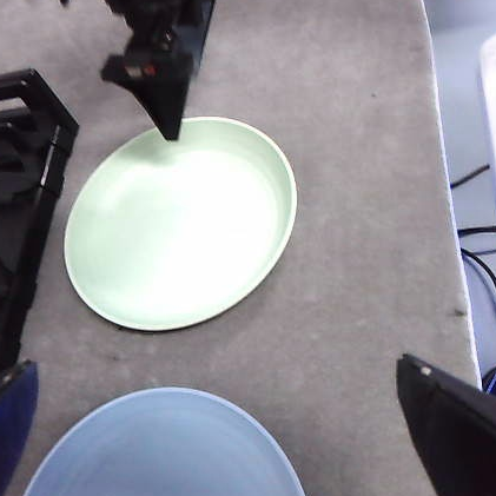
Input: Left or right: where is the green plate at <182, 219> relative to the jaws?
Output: My answer: left.
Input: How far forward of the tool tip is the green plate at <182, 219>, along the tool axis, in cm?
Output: About 32.5 cm.
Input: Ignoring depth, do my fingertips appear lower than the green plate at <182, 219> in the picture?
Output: Yes.
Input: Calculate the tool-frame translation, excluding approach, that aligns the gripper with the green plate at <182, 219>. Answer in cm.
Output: Go 3.1 cm to the left and 5.0 cm down.
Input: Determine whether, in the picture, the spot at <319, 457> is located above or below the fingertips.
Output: In the picture, the spot at <319, 457> is below the fingertips.
